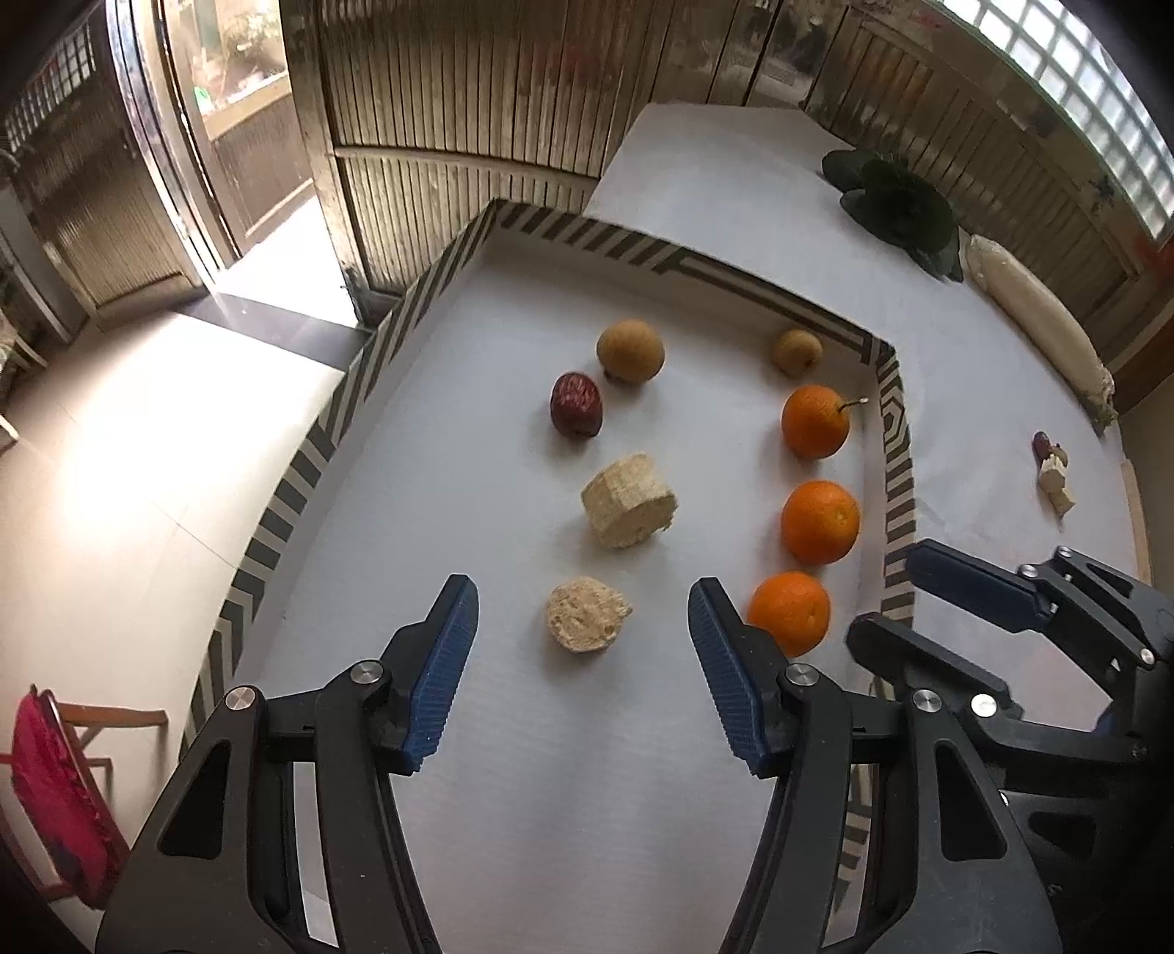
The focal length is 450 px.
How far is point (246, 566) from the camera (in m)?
0.111
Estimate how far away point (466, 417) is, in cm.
17.9
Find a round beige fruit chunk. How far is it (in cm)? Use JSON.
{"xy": [585, 610], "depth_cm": 13.9}
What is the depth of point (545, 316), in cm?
20.4
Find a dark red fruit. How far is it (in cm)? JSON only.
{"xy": [577, 405], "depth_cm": 16.9}
